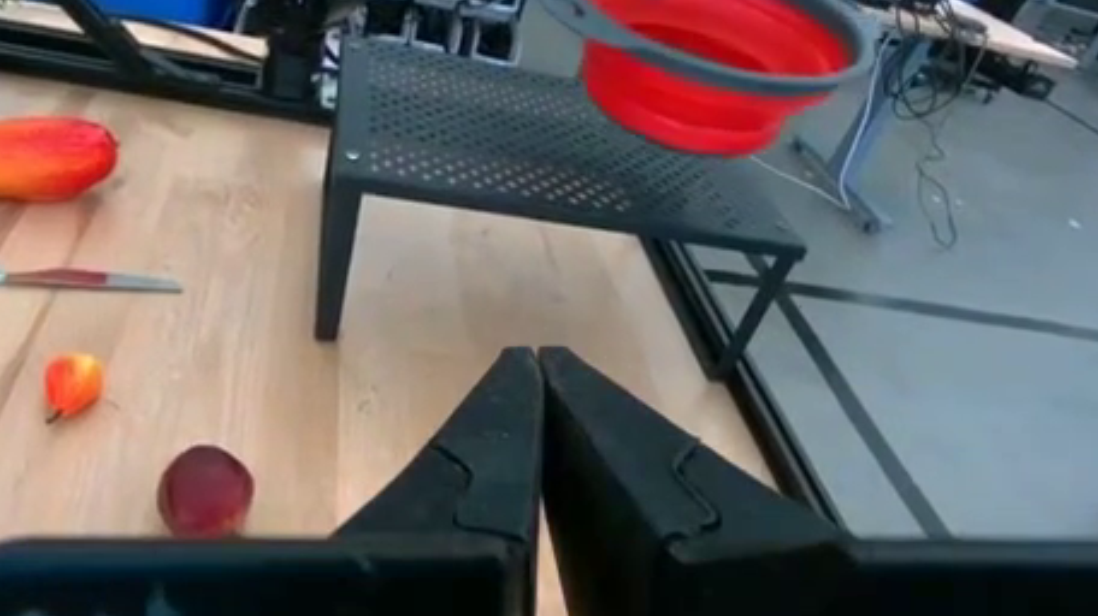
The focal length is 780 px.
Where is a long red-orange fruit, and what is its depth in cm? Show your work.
Pixel: (22, 157)
Endpoints: (27, 119), (27, 200)
Size in pixels = 200 - 119 = 81 px
Real size: about 5.9 cm
Depth = focal length * real size / size in pixels = 780 * 5.9 / 81 = 56.8 cm
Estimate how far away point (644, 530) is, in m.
0.06
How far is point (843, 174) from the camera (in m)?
3.04
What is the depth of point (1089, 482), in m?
2.00
